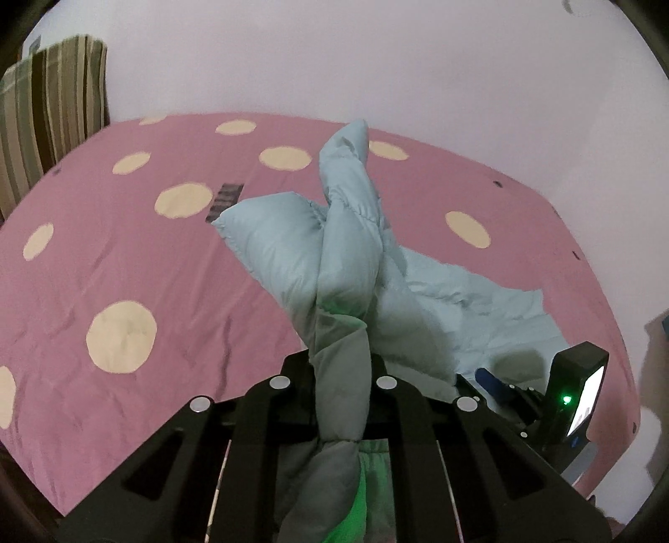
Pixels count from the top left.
> Which is at a greater distance from the camera, the pale wall at pixel x=376, y=63 or the pink sheet at pixel x=126, y=272?
pale wall
> Which is at a greater distance from the camera, point x=243, y=61 or the small dark label at pixel x=226, y=196?
point x=243, y=61
> Which is at a greater distance from the camera, point x=130, y=358 or point x=407, y=92?
point x=407, y=92
> Which is at a greater distance from the camera, point x=156, y=240 or point x=191, y=359?
point x=156, y=240
> Which is at a greater distance from the camera, point x=533, y=166 or point x=225, y=65?
point x=533, y=166
> Give the 3D distance separating point x=225, y=65 and the pink sheet at pixel x=126, y=272. (Unit: meters) Round it.
0.69
